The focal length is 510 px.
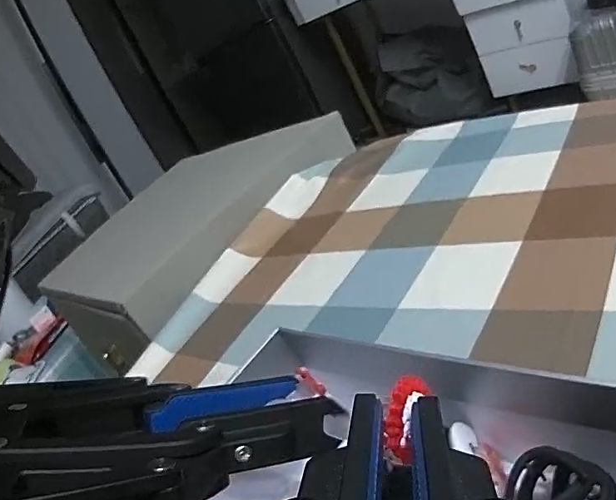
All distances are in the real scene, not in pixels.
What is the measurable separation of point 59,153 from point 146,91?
1.09 meters

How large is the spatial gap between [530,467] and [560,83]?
5.206 ft

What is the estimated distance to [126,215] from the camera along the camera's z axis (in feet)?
2.59

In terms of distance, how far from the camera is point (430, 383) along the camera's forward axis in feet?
0.58

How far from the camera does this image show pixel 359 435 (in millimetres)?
101

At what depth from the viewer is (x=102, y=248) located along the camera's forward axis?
0.68m

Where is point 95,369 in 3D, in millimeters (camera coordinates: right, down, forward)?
(-391, 207, 856)

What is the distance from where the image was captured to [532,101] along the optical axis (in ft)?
5.07

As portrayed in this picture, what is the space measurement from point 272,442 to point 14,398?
10.2cm

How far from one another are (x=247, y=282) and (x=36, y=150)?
11.171 feet

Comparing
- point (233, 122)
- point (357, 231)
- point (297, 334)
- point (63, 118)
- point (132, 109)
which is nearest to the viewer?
point (297, 334)

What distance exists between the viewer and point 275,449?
5.59 inches

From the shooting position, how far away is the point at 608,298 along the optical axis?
22.5 cm

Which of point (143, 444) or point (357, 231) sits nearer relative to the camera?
point (143, 444)

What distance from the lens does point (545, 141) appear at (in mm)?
399

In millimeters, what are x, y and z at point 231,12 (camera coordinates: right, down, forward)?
(-340, -953, 1910)

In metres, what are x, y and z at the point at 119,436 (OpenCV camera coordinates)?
(-0.052, 0.048, 0.124)

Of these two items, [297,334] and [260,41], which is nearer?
[297,334]

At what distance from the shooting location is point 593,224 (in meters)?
0.28

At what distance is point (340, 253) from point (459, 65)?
1577mm

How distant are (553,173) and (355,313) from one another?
0.601 feet

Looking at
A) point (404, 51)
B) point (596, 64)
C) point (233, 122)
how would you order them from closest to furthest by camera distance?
point (596, 64) < point (404, 51) < point (233, 122)

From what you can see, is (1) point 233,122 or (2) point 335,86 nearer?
(2) point 335,86
